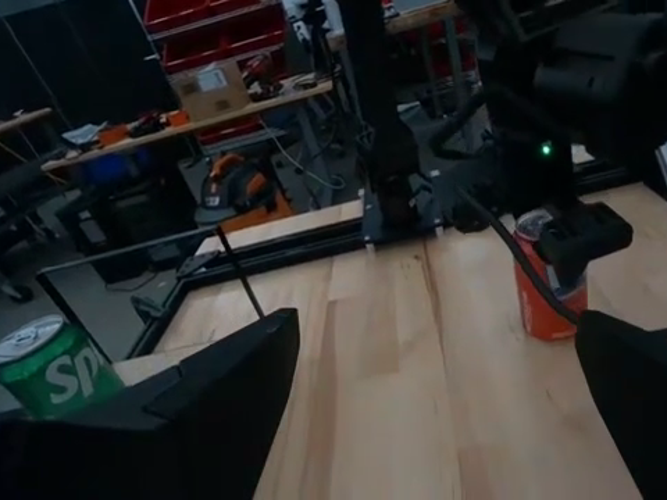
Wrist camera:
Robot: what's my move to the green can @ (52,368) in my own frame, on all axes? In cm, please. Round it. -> 29 centimetres left, 15 centimetres down, 21 centimetres forward
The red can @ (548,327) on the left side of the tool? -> Nope
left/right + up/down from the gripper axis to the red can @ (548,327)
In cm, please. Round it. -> 13 centimetres right, 16 centimetres down
